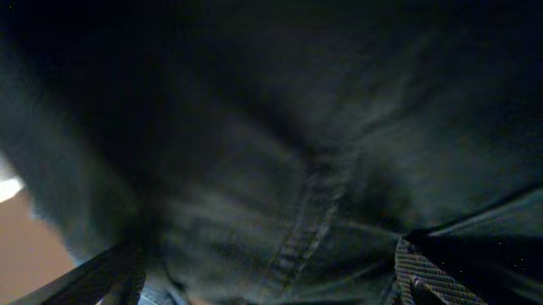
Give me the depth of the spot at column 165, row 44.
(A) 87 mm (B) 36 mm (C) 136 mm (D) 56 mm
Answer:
A
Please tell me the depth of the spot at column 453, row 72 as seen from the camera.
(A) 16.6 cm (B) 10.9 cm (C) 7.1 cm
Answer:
C
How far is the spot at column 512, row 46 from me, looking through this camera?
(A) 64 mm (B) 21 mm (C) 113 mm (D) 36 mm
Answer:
A
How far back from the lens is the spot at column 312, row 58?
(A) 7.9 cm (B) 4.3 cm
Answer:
A
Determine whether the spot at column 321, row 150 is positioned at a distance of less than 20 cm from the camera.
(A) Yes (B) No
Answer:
A
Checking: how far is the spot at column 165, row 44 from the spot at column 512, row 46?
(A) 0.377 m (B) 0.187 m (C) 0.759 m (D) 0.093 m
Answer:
D
